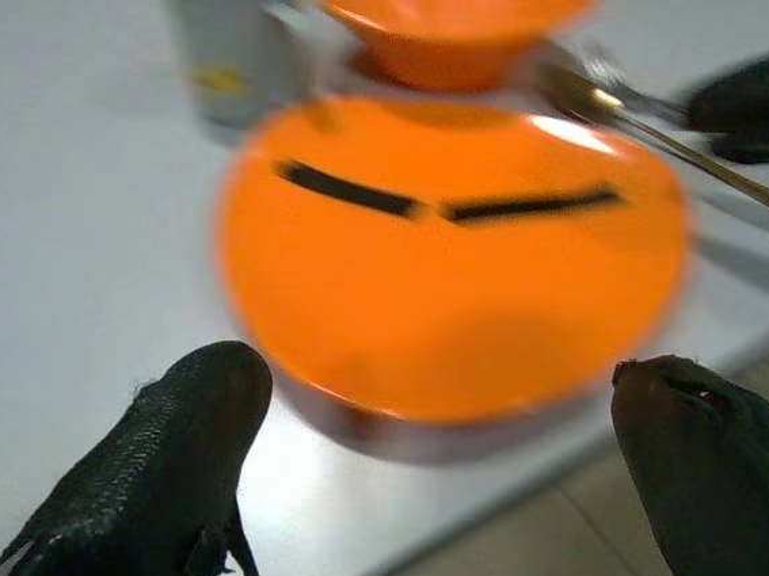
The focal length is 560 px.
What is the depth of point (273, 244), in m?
0.258
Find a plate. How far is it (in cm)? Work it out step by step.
Location: (442, 259)
Edge pixels: (217, 227), (673, 299)
Span in the image = sqrt((673 - 217)^2 + (299 - 227)^2) = 462 px
Real span: about 20.6 cm
Depth = focal length * real span / span in the image = 560 * 20.6 / 462 = 25.0 cm
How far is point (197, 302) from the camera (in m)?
0.248
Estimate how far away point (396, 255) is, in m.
0.260
